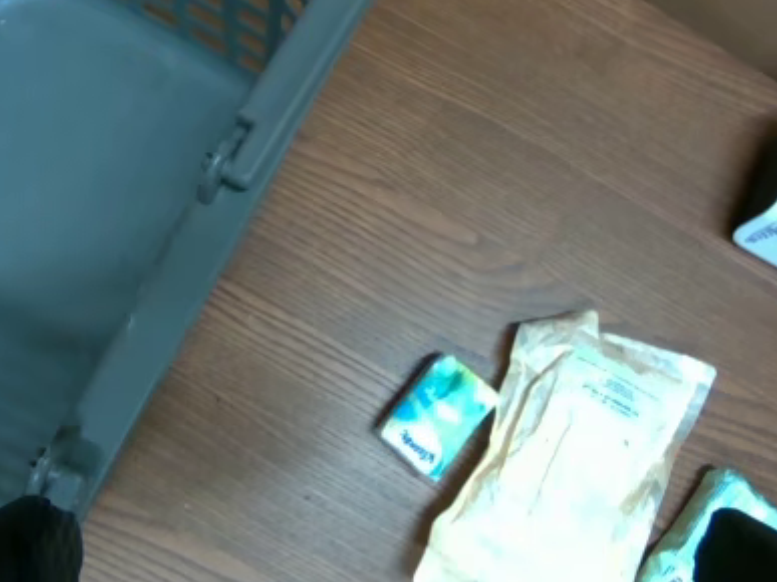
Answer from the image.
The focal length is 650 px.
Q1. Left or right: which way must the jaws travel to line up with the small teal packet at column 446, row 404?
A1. Pretty sure it's right.

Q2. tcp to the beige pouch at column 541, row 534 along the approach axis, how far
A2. Approximately 25.4 centimetres.

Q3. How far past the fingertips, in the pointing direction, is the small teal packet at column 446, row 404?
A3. Close to 29.6 centimetres.

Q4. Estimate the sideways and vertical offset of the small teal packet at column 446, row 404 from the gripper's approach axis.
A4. The gripper should go 4.5 centimetres right and 18.0 centimetres down.

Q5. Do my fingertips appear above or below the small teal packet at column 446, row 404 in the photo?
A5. The fingertips appear below the small teal packet at column 446, row 404 in the photo.

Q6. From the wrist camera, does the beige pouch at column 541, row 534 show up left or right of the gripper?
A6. Right for the beige pouch at column 541, row 534.

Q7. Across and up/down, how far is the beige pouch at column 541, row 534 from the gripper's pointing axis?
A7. The alignment correction needed for the beige pouch at column 541, row 534 in the end effector's frame is 10.8 centimetres right and 25.7 centimetres down.

